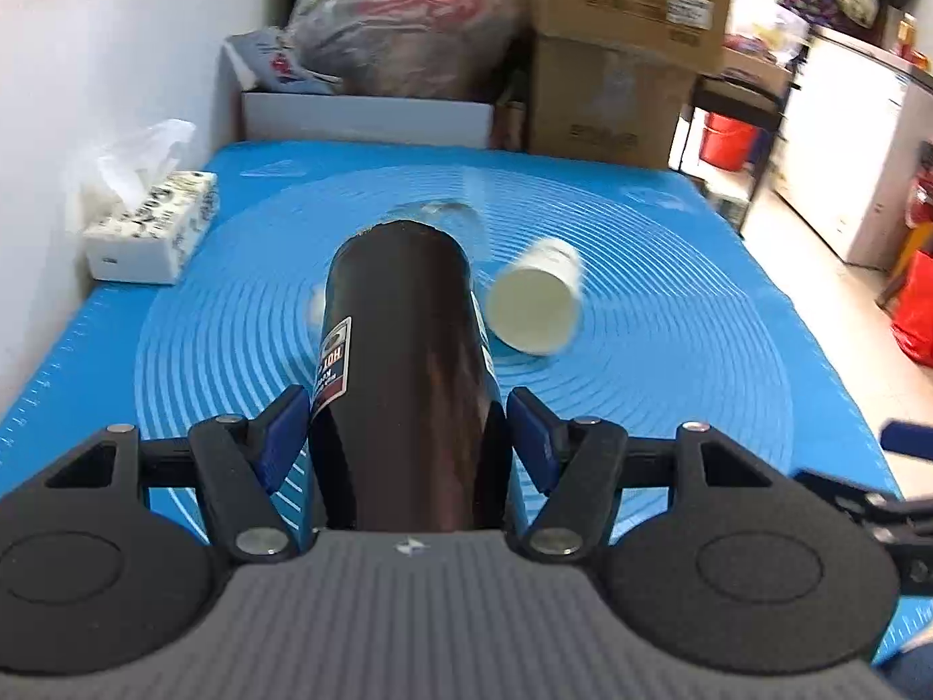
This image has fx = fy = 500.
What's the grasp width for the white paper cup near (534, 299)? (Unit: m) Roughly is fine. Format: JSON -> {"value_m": 0.06}
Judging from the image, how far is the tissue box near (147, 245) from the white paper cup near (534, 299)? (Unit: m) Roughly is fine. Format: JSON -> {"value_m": 0.31}
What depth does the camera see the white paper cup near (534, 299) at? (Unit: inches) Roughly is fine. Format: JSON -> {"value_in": 13}
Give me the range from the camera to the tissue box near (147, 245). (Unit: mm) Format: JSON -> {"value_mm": 380}
